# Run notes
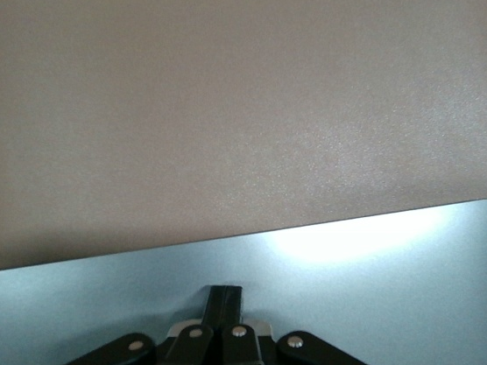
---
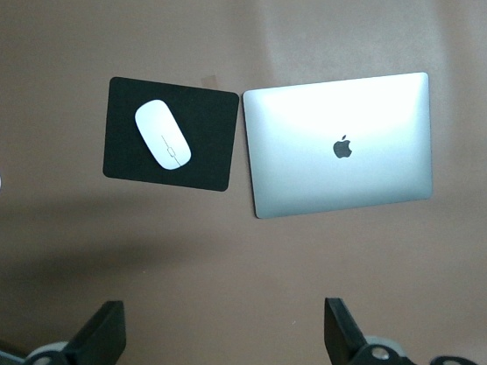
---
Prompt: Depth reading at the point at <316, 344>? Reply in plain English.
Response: From where the picture was taken, the point at <316, 344> is about 61.4 cm away.

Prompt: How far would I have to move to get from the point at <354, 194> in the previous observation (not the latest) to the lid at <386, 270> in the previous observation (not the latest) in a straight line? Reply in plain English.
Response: The vector from the point at <354, 194> in the previous observation (not the latest) to the lid at <386, 270> in the previous observation (not the latest) has a length of 4.3 cm.

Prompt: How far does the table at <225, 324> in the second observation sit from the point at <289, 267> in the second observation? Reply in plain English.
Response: The direct distance between the point at <289, 267> in the second observation and the table at <225, 324> in the second observation works out to 15.6 cm.

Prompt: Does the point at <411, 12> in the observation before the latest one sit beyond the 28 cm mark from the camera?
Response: Nope

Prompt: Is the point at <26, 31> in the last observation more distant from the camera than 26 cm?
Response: Yep

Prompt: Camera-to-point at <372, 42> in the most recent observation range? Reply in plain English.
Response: The scene depth at the point at <372, 42> in the most recent observation is 53.5 cm.

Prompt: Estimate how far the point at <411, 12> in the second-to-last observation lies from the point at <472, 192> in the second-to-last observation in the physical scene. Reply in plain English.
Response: The Euclidean distance from the point at <472, 192> in the second-to-last observation to the point at <411, 12> in the second-to-last observation measures 11.1 cm.

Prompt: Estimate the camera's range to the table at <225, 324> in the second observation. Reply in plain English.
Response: The photo places the table at <225, 324> in the second observation at a depth of 60.5 cm.

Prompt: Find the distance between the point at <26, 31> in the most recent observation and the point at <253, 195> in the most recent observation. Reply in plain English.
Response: As the crow flies, the point at <26, 31> in the most recent observation to the point at <253, 195> in the most recent observation is 43.6 cm.

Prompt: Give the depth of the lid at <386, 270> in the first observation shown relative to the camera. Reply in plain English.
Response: From where the picture was taken, the lid at <386, 270> in the first observation shown is about 17.7 cm away.

